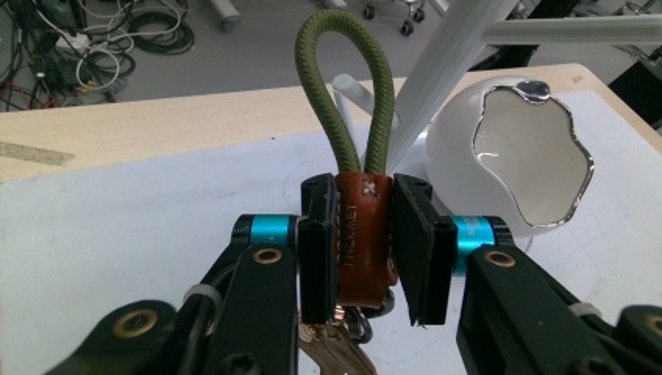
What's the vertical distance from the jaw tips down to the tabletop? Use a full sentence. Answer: The fingertips are 14.5 cm off the tabletop.
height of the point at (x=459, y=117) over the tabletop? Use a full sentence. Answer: The point at (x=459, y=117) is 9.2 cm above the tabletop.
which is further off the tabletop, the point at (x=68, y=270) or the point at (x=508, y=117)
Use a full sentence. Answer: Of the point at (x=68, y=270) and the point at (x=508, y=117), the point at (x=508, y=117) is higher.
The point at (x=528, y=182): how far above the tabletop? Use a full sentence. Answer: Relative to the tabletop, the height of the point at (x=528, y=182) is 4.7 cm.
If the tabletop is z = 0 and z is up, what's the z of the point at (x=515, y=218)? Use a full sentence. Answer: Measured up from the tabletop, the point at (x=515, y=218) is at 7.3 cm.
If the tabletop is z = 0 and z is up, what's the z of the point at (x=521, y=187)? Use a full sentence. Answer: The point at (x=521, y=187) is 4.1 cm above the tabletop.
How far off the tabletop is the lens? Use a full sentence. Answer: The camera is 23.6 cm above the tabletop.
